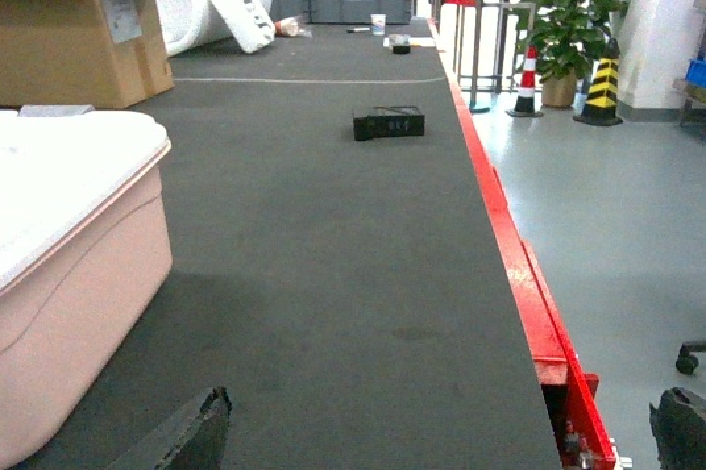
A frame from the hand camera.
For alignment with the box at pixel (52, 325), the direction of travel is left.
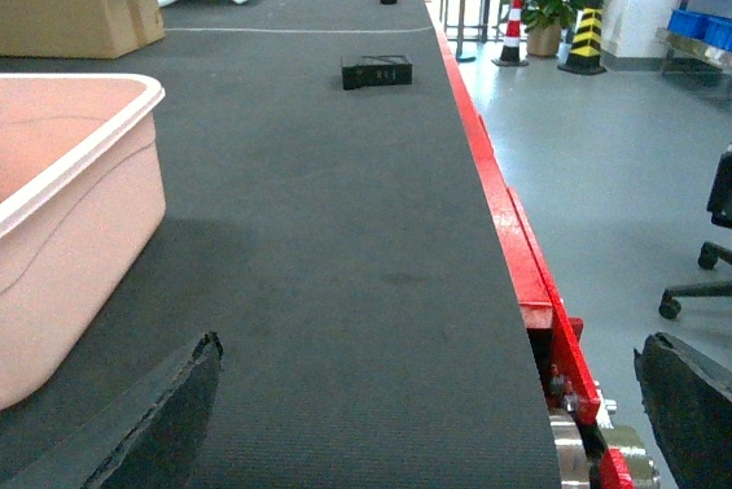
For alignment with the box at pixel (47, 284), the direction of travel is left.
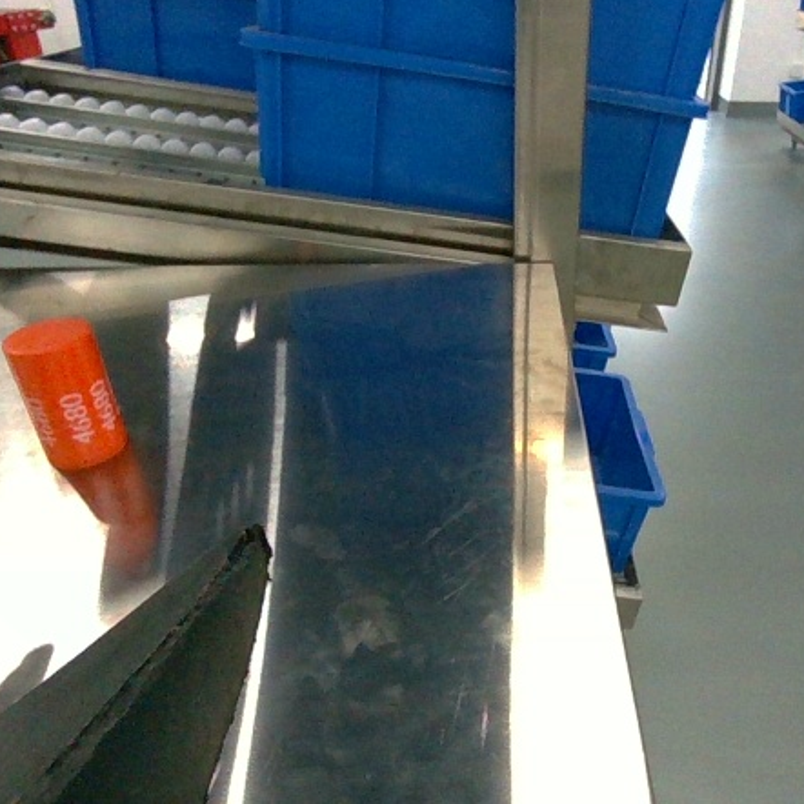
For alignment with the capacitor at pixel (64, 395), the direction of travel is left.
